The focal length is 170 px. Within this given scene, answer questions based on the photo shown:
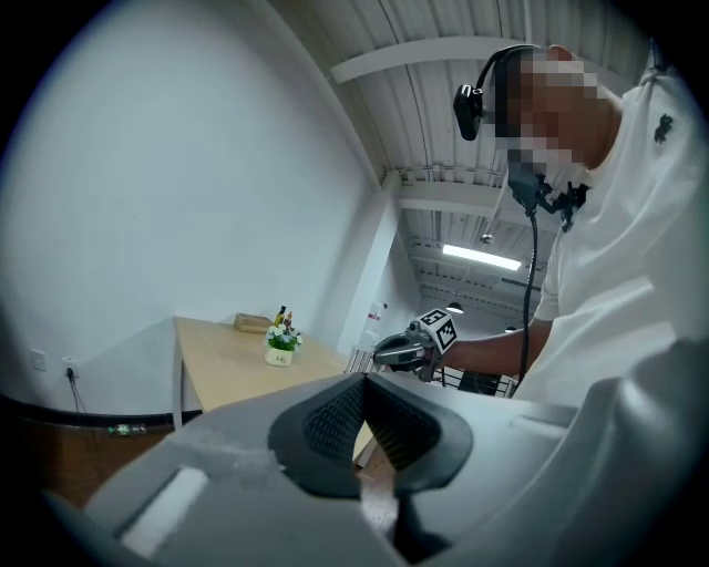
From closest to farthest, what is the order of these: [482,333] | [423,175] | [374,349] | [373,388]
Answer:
1. [373,388]
2. [374,349]
3. [423,175]
4. [482,333]

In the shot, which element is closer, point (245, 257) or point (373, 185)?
point (245, 257)

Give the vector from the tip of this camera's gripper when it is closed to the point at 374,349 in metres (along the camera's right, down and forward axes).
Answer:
(0.026, 0.086, 0.236)

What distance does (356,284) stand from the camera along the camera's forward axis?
5.431ft

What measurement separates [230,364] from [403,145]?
233.1 cm

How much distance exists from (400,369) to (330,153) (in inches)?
62.40

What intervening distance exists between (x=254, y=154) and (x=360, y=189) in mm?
1137

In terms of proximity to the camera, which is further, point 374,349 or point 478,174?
point 478,174

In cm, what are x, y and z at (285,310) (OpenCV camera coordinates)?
(-52.8, 18.5, 112.6)

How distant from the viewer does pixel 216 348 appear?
555mm

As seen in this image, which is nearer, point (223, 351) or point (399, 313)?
point (223, 351)

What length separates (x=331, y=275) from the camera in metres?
1.625

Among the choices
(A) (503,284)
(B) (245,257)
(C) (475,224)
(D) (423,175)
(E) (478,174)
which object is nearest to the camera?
(B) (245,257)

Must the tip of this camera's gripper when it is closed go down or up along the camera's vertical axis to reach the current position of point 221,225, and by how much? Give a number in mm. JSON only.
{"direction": "up", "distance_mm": 373}

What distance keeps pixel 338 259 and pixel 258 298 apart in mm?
859

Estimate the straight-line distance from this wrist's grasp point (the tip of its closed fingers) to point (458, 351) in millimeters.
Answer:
364

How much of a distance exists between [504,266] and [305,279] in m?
2.664

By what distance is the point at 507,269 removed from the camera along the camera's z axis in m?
2.635

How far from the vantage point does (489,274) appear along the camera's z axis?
9.636 ft

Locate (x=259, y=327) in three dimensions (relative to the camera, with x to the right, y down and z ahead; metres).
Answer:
(-0.628, 0.269, 0.947)

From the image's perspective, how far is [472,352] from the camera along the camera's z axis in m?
0.354

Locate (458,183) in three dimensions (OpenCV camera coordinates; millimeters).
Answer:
(1216, -1255, 1701)

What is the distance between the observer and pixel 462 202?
1.635m

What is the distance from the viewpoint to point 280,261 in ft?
3.652

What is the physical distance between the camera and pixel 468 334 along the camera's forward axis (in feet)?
12.503

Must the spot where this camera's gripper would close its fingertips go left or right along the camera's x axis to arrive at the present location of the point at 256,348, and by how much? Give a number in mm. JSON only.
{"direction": "left", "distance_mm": 529}

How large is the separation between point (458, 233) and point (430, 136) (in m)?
1.746
